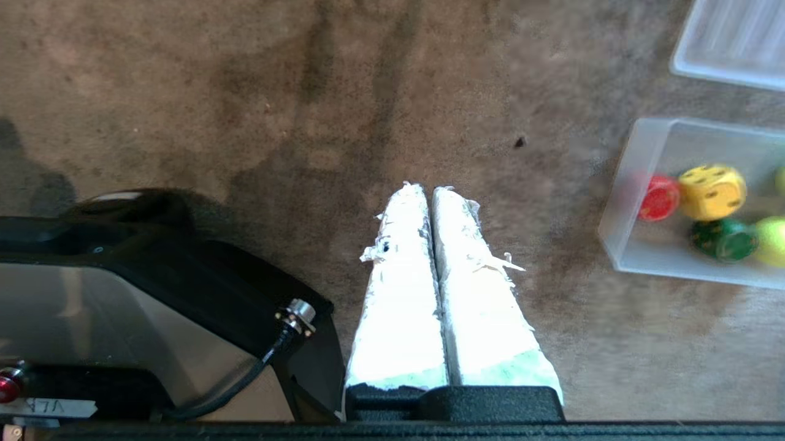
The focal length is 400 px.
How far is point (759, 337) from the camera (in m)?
0.580
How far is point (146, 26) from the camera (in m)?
0.438
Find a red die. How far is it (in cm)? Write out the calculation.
Position in the image: (658, 198)
Endpoints: (654, 221), (668, 177)
Apparent span = √((668 - 654)² + (221 - 177)²) = 46 px
Physical span ≈ 5.1 cm
Distance = focal length · physical span / apparent span = 400 · 5.1 / 46 = 44.3 cm
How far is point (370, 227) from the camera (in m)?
0.527
